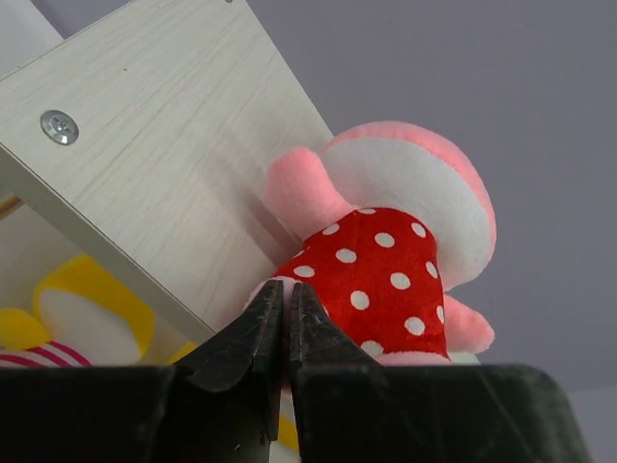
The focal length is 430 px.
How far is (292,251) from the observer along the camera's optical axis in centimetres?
22.8

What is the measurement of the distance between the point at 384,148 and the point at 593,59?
0.388 meters

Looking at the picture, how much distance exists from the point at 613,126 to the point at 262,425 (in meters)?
0.568

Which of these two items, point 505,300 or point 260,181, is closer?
point 260,181

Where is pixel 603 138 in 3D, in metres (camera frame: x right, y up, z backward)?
(0.345, 0.109, -0.502)

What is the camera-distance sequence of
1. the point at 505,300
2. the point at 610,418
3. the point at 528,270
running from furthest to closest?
the point at 610,418, the point at 505,300, the point at 528,270

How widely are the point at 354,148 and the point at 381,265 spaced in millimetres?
66

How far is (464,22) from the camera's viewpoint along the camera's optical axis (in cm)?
45.4

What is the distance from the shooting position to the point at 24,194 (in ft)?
0.435

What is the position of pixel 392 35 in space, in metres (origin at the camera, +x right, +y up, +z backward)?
(0.092, 0.215, -0.476)

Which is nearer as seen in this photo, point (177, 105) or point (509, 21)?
point (177, 105)

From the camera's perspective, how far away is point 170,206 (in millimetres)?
167

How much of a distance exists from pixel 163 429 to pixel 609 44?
1.824 feet

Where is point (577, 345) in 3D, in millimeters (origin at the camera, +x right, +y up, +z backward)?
(464, -197, -729)

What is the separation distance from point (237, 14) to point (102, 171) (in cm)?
15.7

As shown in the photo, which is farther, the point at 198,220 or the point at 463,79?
the point at 463,79

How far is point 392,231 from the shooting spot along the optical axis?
184 millimetres

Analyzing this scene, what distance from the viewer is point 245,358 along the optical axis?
81mm

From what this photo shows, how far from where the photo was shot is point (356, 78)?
51.5 centimetres

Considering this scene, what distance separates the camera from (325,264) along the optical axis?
0.168 metres

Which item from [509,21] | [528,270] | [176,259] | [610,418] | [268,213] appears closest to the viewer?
[176,259]

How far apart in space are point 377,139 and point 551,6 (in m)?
0.353

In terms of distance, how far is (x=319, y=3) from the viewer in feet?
1.545
